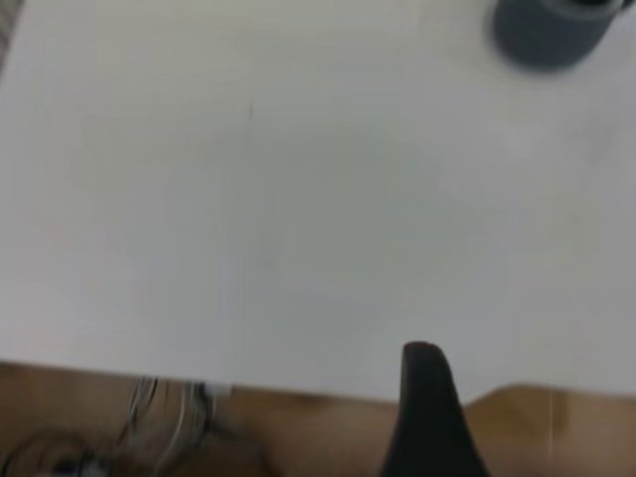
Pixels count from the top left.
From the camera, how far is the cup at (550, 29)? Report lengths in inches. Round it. 19
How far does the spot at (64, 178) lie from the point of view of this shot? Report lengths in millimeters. 495
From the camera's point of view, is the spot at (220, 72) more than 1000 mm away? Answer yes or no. no
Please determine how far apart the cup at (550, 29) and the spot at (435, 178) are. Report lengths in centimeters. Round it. 14
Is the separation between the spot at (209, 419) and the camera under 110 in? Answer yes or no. yes
